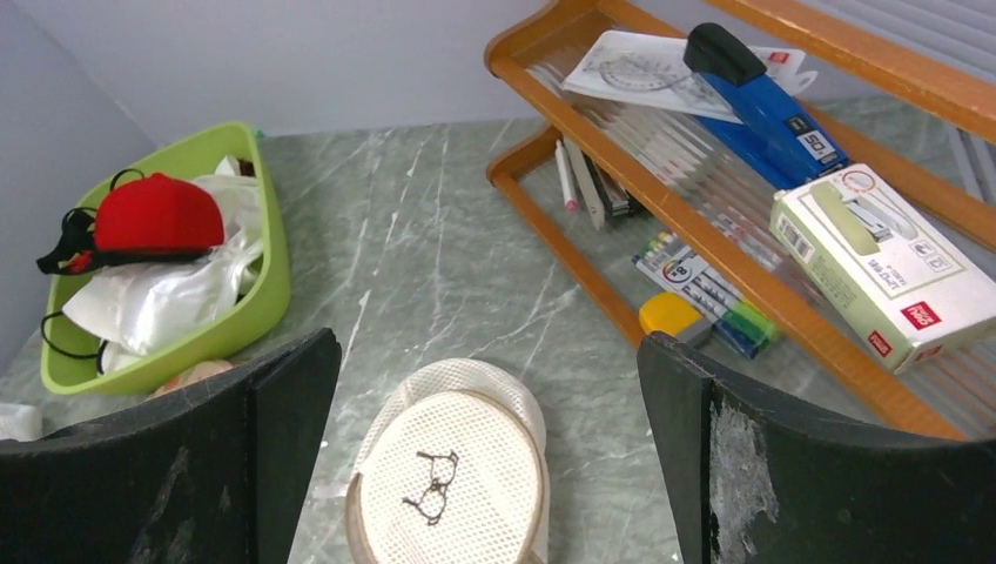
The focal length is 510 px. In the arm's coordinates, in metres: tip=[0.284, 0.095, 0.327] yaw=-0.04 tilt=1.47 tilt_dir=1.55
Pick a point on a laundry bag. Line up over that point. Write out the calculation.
Laundry bag: at (448, 494)
Spot straight below the gripper: (595, 520)
Gap right in the image ~ -0.107 m
Gap up in the image ~ 0.015 m
Image right, in the arm's axes = (cos(yaw), sin(yaw)) = (cos(-0.04), sin(-0.04)) = (0.999, -0.040)
Image up, in the arm's axes = (-sin(yaw), cos(yaw)) = (0.040, 0.999)
Move = gap right * image right + gap up * image up = -0.107 * (0.999, -0.040) + 0.015 * (0.040, 0.999) = (-0.106, 0.019) m
Target = tip + move = (0.284, 0.095) + (-0.106, 0.019) = (0.178, 0.114) m
Length of the move = sqrt((-0.106)**2 + 0.019**2) = 0.108 m
Lined up to begin with (within 0.02 m)? 0.108 >= 0.02, so no
